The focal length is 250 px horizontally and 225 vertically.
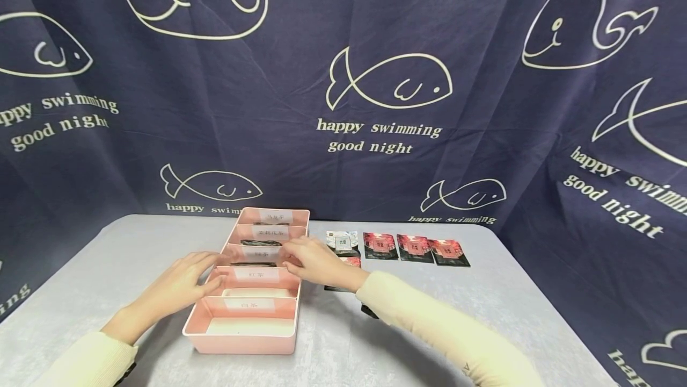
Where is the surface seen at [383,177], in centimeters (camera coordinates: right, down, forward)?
(10.8, -4.0, 58.8)

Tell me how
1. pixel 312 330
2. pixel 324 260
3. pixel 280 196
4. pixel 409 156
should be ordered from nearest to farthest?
pixel 324 260, pixel 312 330, pixel 409 156, pixel 280 196

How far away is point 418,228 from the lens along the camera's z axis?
69.0 cm

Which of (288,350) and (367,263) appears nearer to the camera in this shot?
(288,350)

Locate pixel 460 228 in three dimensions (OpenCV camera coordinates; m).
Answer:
(0.341, 0.110, 0.700)

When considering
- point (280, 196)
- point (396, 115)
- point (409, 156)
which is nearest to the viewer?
point (396, 115)

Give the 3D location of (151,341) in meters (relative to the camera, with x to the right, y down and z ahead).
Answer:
(-0.303, 0.268, 0.410)

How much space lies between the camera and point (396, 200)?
0.64 metres

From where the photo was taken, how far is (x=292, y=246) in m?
0.42

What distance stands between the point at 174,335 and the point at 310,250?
27.4 centimetres

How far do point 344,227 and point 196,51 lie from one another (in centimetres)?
50.8

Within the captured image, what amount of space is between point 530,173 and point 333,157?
491mm

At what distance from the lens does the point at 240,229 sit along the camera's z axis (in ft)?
1.84

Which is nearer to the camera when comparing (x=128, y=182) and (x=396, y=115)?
(x=396, y=115)

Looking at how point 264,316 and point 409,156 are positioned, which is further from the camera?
point 409,156

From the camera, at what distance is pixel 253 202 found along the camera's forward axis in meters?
0.63

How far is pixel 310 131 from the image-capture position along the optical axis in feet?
1.64

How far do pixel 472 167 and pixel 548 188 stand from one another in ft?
0.51

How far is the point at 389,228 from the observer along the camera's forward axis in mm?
682

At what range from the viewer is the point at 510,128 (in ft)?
1.82

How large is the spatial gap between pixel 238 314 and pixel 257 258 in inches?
4.72

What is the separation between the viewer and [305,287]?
0.51 meters

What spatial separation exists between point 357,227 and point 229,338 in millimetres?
388
